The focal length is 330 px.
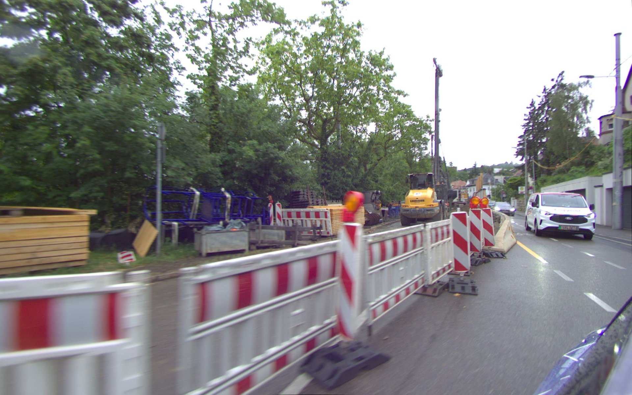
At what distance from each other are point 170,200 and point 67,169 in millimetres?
2615

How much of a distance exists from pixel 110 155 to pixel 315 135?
16279 mm

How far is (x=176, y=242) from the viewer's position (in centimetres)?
841

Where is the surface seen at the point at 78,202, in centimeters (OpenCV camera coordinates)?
(-647, 23, 905)

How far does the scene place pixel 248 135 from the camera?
37.2 feet

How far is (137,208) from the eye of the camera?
9.08 m

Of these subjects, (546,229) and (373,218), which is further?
(373,218)

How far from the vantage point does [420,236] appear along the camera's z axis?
5.21 metres

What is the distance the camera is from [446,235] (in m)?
6.09

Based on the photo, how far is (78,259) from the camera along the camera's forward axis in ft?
21.1

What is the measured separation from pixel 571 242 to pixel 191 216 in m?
12.8

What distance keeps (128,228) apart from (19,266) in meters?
2.93

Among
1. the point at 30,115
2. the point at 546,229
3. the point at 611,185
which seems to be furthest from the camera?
the point at 611,185

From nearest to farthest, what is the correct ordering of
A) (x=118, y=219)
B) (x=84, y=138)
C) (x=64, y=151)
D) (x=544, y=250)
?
(x=84, y=138)
(x=64, y=151)
(x=118, y=219)
(x=544, y=250)

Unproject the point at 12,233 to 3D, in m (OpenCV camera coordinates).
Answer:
(-5.24, 0.67, 5.72)

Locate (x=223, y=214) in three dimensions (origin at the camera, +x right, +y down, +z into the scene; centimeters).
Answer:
(-262, 59, 968)

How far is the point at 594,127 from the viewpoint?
39007mm

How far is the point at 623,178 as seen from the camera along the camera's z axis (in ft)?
57.1

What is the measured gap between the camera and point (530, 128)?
56270 millimetres

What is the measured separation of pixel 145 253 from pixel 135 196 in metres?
2.17

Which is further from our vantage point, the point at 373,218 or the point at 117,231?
the point at 373,218

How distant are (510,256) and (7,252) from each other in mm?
10889

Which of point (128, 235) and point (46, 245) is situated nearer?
point (46, 245)
